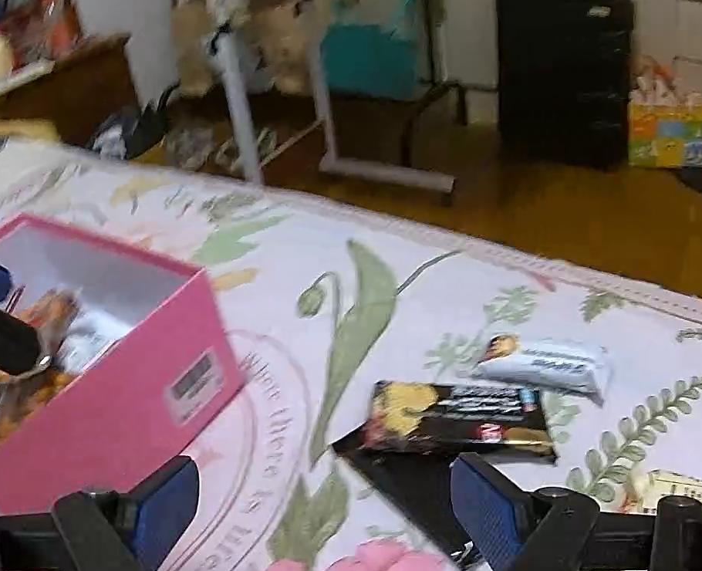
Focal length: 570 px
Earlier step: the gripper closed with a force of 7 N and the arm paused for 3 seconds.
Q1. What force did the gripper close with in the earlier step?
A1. 7 N

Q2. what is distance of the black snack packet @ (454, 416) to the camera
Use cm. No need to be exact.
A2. approx. 36 cm

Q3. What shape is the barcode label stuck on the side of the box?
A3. Rectangular

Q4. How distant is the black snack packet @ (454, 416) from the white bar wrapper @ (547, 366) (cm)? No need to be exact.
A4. approx. 8 cm

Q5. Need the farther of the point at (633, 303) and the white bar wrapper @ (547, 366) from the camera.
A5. the point at (633, 303)

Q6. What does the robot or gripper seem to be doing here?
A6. It seems to be sorting packaged snacks between the table and an open box.

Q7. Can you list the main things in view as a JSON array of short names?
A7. ["pink box", "black and gold snack packet", "white wrapped bar", "flat black item", "floral tablecloth", "gripper fingers", "white metal stand", "black cabinet", "colorful bag"]

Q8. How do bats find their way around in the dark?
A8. Many bats use echolocation, making calls and listening for the echoes.

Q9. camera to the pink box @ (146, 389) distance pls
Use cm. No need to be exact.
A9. approx. 35 cm

